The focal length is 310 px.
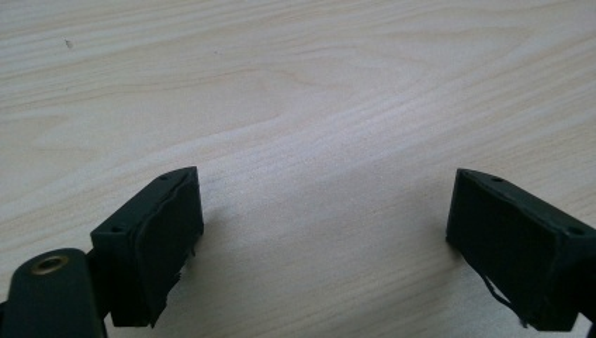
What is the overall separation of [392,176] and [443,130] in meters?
0.031

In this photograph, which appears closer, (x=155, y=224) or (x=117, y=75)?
(x=155, y=224)

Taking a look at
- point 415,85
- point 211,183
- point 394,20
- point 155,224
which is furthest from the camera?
point 394,20

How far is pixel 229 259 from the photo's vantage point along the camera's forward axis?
0.323 ft

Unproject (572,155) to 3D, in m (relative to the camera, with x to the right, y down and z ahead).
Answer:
(0.105, -0.005, 0.115)

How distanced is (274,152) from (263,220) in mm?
27

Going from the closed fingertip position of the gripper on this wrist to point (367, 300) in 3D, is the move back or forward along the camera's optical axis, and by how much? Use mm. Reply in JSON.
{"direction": "back", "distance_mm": 21}

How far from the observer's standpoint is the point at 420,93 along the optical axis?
0.426 feet

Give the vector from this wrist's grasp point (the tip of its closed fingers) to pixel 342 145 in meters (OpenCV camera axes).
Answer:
(0.007, -0.016, 0.004)

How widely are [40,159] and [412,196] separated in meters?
0.141

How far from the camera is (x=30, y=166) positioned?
0.377 ft

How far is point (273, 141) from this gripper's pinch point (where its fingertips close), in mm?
27

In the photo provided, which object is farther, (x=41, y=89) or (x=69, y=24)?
(x=69, y=24)

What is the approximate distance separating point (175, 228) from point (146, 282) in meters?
0.015

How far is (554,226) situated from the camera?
0.061 meters

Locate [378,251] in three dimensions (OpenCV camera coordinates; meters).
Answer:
(0.026, 0.027, 0.099)

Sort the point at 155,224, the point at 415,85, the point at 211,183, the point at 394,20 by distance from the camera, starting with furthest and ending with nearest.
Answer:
the point at 394,20 → the point at 415,85 → the point at 211,183 → the point at 155,224

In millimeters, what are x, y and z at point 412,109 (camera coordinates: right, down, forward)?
(47, -25, 126)

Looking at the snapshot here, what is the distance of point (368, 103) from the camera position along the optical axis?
0.128 m

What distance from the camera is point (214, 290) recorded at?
94mm

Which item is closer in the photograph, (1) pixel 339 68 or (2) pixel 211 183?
(2) pixel 211 183

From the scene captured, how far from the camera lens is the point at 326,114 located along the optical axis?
125 mm

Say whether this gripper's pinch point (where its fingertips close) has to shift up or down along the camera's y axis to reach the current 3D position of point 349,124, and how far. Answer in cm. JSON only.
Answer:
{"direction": "up", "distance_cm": 2.5}

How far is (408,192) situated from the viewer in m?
0.109

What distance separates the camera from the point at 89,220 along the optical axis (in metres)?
0.105

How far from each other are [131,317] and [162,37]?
131 mm
